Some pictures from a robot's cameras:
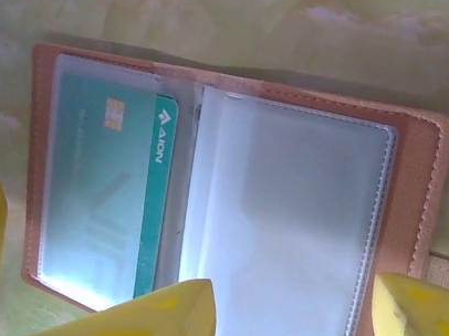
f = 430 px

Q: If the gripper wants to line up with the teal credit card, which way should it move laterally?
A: left
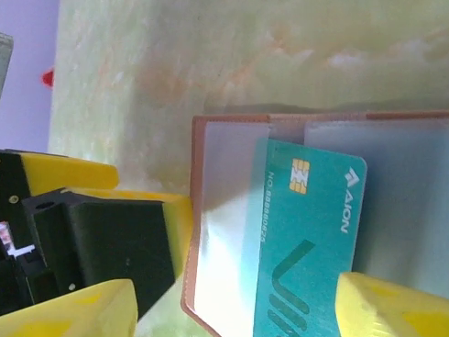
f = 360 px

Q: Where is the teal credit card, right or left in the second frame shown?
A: right
